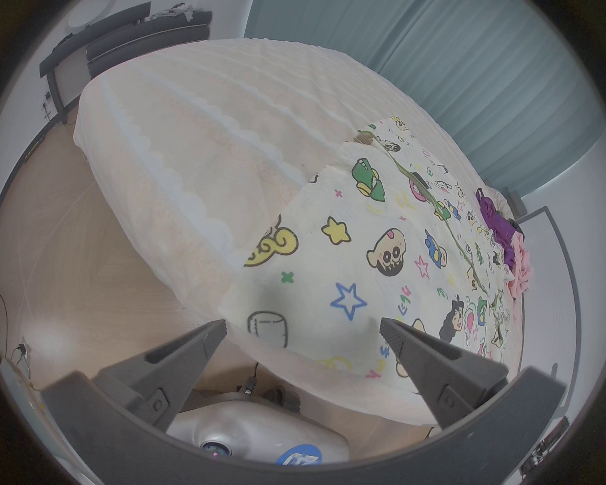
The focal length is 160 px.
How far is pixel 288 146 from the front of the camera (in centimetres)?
14.1

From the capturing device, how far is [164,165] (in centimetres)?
9.5

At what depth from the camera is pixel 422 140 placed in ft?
1.11

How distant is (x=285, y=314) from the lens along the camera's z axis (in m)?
0.09

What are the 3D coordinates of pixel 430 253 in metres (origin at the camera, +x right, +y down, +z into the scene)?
(0.144, 0.012, 0.155)

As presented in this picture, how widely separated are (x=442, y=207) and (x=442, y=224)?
5.0cm

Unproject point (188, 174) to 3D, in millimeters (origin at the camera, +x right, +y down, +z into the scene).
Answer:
(-83, -50, 99)

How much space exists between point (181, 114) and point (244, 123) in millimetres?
67

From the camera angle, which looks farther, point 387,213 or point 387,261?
point 387,213

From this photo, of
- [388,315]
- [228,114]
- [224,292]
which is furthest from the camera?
[228,114]

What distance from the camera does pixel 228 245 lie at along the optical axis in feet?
0.31

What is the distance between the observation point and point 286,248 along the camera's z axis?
102mm

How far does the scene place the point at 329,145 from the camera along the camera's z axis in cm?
16.5

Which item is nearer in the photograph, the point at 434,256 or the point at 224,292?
the point at 224,292

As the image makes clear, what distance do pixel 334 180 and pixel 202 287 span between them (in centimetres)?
13.2

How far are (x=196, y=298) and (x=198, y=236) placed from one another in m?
0.04

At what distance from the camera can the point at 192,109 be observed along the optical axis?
119 millimetres

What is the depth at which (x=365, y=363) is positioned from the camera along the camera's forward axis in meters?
0.09

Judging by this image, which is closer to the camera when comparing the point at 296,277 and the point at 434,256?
the point at 296,277

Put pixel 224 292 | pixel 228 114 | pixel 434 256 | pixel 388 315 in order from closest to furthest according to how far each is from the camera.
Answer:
pixel 224 292 < pixel 388 315 < pixel 228 114 < pixel 434 256

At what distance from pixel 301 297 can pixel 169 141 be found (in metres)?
0.16

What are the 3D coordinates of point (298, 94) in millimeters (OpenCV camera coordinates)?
(-6, -223, 195)

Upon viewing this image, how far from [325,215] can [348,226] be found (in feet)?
0.07
